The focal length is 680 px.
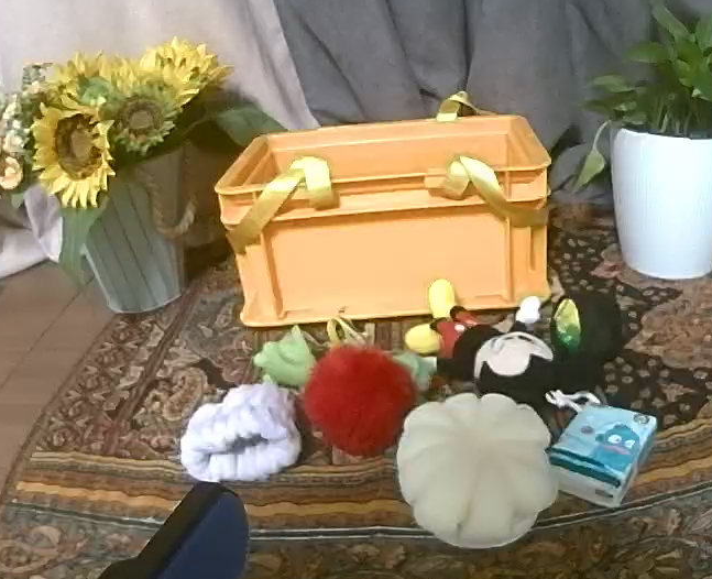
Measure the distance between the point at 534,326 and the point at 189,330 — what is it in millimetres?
344

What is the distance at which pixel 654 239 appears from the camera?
630mm

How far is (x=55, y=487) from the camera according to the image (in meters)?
0.49

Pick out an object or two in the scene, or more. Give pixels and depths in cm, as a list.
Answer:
- white pumpkin plush (479,465): 37.8 cm
- green frog (286,359): 54.1 cm
- sunflower vase (129,237): 68.7 cm
- small blue box (605,451): 40.7 cm
- orange crate (395,237): 60.7 cm
- lilac scrunchie (242,434): 45.6 cm

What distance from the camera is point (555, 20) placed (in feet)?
2.21

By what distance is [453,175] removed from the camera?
0.56 m

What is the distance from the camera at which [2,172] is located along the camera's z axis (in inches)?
23.52

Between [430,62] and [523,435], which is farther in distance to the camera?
[430,62]

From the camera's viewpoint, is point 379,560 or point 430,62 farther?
point 430,62

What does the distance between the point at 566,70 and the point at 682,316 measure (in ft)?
1.02

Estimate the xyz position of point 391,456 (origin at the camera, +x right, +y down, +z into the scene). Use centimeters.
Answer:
(2.2, 11.8, 47.6)

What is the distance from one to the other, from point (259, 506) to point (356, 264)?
0.827ft

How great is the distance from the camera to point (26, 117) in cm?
58.9

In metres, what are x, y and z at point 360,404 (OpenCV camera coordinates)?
(0.002, 0.079, 0.468)

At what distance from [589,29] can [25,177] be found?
63.9cm

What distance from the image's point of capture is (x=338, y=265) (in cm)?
62.8

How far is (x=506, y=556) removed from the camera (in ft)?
1.25

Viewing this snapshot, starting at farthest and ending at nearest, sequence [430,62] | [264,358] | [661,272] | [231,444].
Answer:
1. [430,62]
2. [661,272]
3. [264,358]
4. [231,444]
